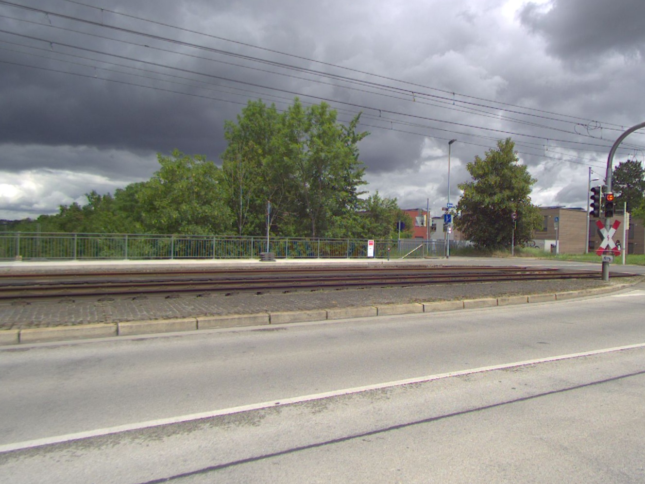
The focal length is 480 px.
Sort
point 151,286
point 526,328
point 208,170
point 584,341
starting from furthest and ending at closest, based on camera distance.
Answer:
point 208,170
point 151,286
point 526,328
point 584,341

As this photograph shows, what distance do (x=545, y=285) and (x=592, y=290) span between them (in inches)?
61.9

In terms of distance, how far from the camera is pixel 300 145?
102 feet

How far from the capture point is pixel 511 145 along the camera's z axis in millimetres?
39973

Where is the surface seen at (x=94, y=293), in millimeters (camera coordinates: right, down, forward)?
(-4679, 1020, 10231)

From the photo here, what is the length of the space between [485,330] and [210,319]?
14.9ft

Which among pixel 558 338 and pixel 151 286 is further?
pixel 151 286

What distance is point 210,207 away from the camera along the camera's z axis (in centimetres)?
2712

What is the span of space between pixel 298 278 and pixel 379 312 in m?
4.86

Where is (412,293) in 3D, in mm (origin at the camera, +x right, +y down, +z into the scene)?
(2109, 1152, 11099)

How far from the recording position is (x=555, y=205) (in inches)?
2284

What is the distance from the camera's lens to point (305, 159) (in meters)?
28.8

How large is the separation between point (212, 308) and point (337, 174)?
23.1 meters

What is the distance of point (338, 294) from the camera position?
35.2ft

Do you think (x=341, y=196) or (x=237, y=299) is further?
(x=341, y=196)

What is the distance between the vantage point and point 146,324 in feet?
25.1

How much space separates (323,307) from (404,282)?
17.9 feet

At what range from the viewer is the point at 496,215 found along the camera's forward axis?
139ft

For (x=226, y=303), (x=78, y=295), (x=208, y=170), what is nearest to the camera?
(x=226, y=303)

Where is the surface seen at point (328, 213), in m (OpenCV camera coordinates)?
(0.45, -2.00, 34.38)

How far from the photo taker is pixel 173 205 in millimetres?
26291

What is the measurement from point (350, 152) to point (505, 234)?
15264mm

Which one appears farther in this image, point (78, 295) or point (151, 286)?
point (151, 286)
